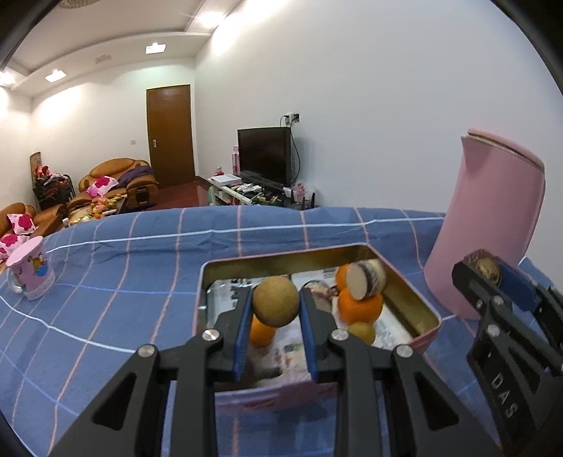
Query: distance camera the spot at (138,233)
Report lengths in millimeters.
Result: 289 millimeters.
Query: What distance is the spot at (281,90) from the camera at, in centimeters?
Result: 147.1 centimeters.
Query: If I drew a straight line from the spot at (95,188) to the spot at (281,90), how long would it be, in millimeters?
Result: 2922 millimeters.
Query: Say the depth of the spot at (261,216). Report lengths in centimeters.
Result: 30.5 centimeters.
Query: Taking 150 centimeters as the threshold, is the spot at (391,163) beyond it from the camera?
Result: No.
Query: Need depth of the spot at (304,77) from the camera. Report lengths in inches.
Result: 48.5 inches.
